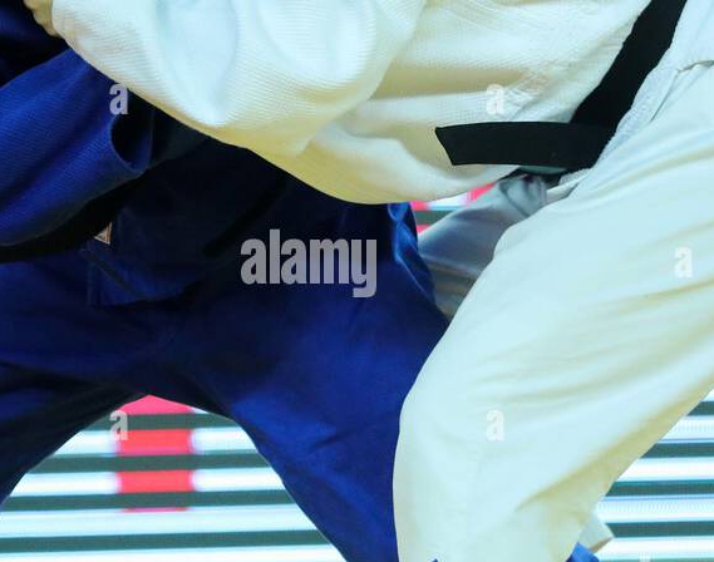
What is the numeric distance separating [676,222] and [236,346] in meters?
0.76

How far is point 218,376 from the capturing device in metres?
5.55

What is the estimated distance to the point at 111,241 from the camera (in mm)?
5427

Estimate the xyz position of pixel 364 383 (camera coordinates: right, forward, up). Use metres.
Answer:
(0.01, 5.34, -0.13)

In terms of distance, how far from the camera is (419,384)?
4.94 metres

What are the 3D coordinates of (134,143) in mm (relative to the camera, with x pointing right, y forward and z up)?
(-263, 4948, 163)

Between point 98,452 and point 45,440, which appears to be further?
point 98,452

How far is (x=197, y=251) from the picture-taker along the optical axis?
5420mm

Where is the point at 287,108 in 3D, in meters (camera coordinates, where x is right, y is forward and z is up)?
(-0.08, 4.58, 0.19)

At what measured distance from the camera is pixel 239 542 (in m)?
8.82

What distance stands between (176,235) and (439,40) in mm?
625

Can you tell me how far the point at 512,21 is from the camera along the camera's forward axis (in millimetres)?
4947

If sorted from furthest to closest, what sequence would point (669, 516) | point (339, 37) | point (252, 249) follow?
1. point (669, 516)
2. point (252, 249)
3. point (339, 37)

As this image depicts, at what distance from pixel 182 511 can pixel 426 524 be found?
4.04 meters

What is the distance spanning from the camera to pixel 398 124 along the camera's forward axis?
4.98 meters

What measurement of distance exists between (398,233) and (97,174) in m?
0.94

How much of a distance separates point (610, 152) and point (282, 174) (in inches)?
21.5

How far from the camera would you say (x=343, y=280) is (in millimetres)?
5528

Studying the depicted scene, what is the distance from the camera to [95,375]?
18.4 ft

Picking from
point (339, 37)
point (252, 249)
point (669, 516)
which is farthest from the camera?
point (669, 516)

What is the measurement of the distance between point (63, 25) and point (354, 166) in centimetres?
44

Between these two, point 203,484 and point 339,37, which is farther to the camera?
point 203,484

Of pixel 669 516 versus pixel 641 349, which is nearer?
pixel 641 349
